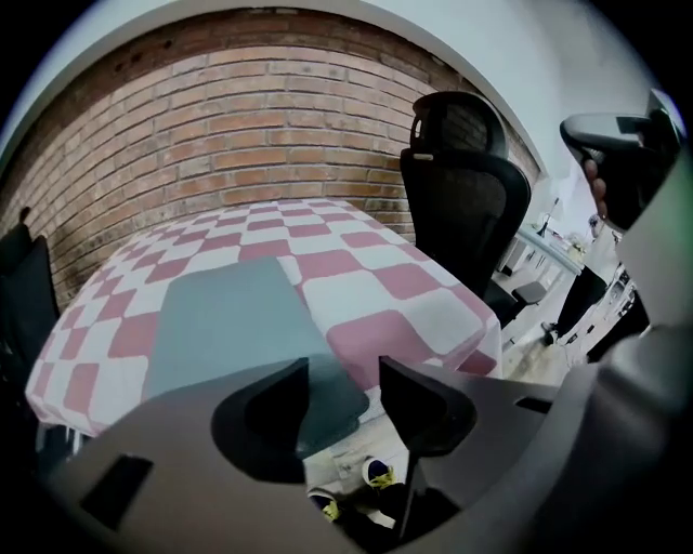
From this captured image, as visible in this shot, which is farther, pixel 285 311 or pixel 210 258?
pixel 210 258

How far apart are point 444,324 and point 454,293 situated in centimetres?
6.4

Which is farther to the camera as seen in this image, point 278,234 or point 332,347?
point 278,234

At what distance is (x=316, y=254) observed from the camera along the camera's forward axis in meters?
0.248

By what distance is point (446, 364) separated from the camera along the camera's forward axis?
0.124m

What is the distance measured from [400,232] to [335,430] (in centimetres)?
85.0

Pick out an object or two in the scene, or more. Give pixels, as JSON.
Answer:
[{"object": "bare brick wall", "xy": [272, 131]}]

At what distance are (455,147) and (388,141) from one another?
0.334 m

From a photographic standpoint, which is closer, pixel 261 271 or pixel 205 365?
pixel 205 365

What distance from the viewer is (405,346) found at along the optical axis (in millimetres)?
135

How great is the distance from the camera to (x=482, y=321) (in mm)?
159

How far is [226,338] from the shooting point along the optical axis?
0.370 feet

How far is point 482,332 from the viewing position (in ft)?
0.486

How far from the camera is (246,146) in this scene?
37.3 cm

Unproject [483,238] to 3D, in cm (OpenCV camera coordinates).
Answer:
(32.8, -9.4, 31.6)

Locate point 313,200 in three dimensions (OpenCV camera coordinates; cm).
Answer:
(-11.3, -27.3, 53.7)

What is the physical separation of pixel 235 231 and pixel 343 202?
0.361 meters

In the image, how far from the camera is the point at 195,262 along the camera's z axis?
21.2 centimetres
